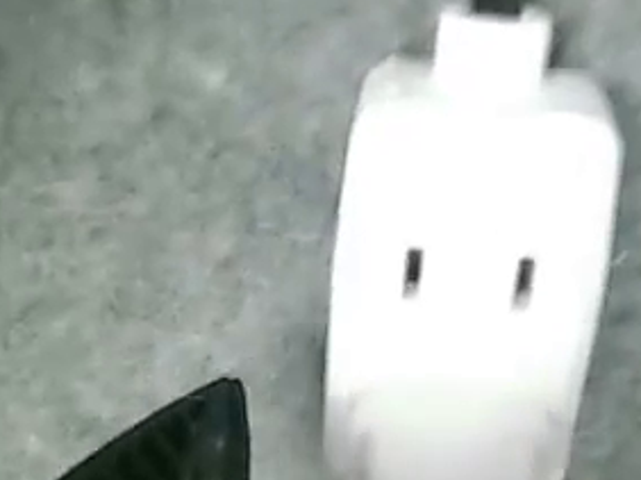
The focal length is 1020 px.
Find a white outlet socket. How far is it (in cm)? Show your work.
Pixel: (469, 274)
Edges: (326, 346), (583, 381)
Apparent size = √((583 − 326)² + (381 − 346)²) = 259 px
Actual size ≈ 3.0 cm
Depth = focal length × actual size ÷ apparent size = 1020 × 3.0 ÷ 259 = 11.8 cm
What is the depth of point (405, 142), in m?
0.11
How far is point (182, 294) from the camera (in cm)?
13.7
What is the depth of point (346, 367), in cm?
11.9
